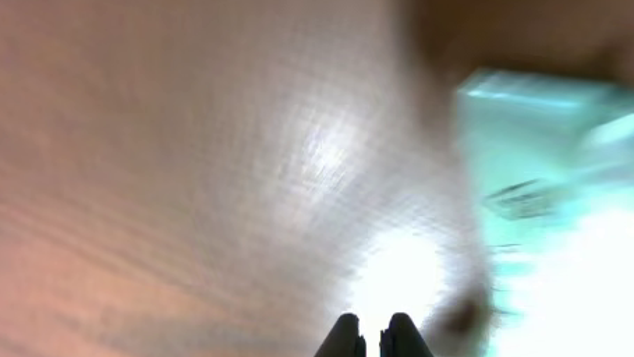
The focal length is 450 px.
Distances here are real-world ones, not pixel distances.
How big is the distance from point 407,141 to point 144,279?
4.74 inches

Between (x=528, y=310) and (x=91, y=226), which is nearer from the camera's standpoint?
(x=528, y=310)

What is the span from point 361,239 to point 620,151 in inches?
3.32

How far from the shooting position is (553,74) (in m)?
0.117

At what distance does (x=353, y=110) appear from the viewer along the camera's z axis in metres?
0.136

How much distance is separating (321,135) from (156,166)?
6.1 centimetres

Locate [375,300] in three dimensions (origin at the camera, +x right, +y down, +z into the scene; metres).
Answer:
(0.022, 0.045, 0.164)

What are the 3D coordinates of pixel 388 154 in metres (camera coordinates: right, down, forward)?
(0.022, -0.008, 0.139)

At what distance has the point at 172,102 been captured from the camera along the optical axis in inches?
5.94

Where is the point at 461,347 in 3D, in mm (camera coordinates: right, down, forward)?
(54, 63, 162)

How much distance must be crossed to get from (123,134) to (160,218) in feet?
0.107

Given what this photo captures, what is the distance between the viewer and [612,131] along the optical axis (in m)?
0.117

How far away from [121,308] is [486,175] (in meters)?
0.158

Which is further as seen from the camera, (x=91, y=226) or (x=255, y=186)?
(x=91, y=226)

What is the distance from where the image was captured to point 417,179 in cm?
14.0

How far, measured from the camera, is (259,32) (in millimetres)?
133

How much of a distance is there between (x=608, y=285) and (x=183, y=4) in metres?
0.158

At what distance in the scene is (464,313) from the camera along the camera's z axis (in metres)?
0.156

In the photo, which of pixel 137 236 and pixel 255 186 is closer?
pixel 255 186

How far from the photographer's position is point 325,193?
15.1 cm

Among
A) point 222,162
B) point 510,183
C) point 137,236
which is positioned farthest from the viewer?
point 137,236

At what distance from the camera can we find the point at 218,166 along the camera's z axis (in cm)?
15.7

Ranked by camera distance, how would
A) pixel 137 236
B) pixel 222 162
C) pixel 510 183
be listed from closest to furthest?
1. pixel 510 183
2. pixel 222 162
3. pixel 137 236
